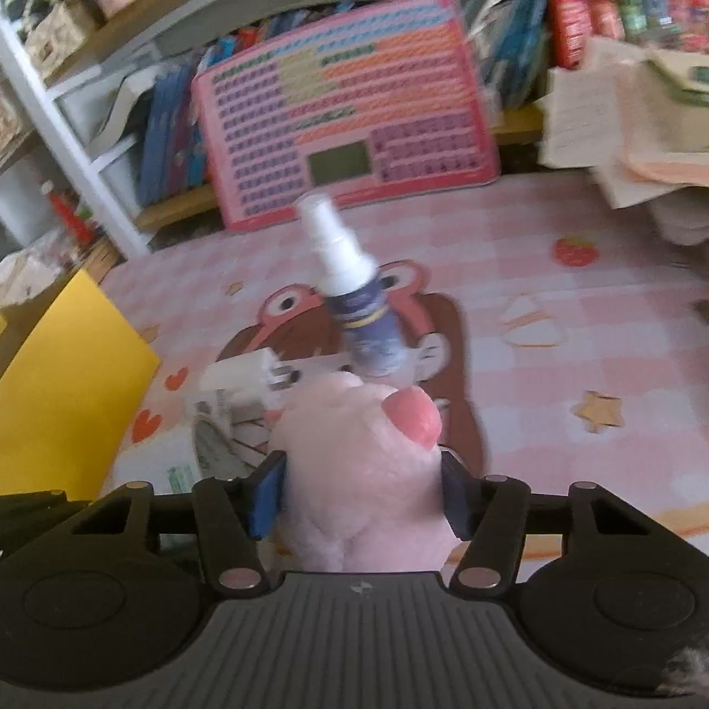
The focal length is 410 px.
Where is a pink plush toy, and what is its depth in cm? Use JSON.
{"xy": [361, 488], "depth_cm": 11.0}
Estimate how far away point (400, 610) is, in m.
0.050
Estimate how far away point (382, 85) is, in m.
0.337
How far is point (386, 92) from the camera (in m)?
0.340
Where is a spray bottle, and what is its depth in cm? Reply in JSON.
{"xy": [349, 286], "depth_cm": 20.3}
